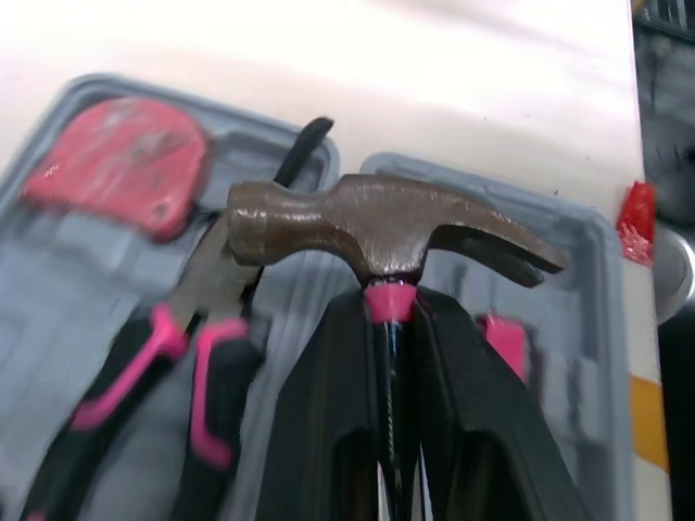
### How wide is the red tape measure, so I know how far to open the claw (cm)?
6.1 cm.

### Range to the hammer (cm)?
9.6 cm.

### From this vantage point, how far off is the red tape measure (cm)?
17.2 cm.

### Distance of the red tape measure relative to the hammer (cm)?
13.2 cm.

